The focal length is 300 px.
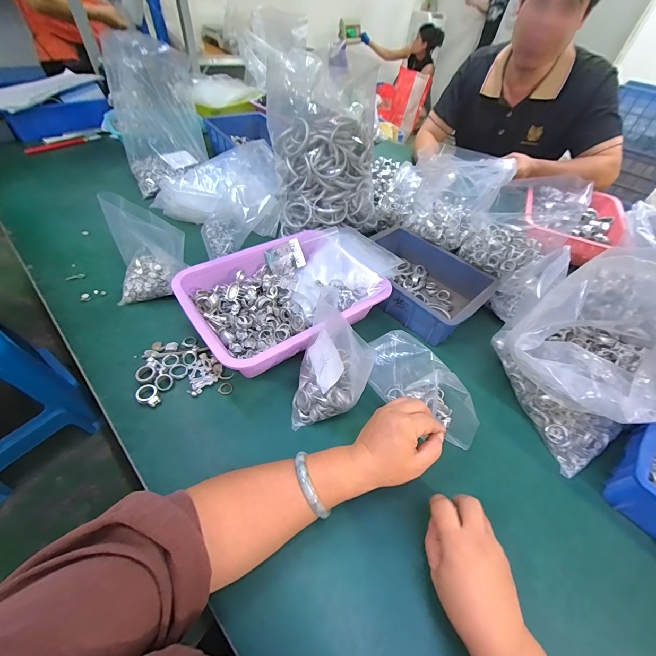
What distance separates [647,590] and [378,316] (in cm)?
46.7

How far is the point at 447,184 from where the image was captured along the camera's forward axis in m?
0.69

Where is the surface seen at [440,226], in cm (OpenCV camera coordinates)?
(23.2, -21.0, 63.0)

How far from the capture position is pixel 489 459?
41.0 cm

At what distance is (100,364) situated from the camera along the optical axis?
0.45 metres

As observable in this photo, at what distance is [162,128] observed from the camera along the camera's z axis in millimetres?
783

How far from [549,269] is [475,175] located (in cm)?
26.3

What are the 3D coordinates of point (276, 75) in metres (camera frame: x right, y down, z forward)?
(-0.090, -0.444, 0.535)

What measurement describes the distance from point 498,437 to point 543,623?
0.19 meters

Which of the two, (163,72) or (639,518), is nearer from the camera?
(639,518)

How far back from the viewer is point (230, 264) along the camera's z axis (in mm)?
520

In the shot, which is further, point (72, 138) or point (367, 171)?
point (72, 138)

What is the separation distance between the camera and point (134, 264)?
0.52 m

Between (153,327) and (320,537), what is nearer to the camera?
(320,537)

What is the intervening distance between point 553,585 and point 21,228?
3.479ft

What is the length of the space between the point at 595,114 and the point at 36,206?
1.39m

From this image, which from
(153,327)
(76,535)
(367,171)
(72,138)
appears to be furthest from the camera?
(72,138)

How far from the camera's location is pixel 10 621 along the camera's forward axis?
16.1cm

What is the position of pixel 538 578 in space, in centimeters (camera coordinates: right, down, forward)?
(22.2, 26.4, 32.2)

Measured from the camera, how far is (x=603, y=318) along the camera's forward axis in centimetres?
49.8

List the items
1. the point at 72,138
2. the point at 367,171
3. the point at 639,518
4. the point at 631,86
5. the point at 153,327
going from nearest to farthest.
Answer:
the point at 639,518
the point at 153,327
the point at 367,171
the point at 72,138
the point at 631,86

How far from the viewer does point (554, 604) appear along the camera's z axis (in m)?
0.31

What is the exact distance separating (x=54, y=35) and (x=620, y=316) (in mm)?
2127
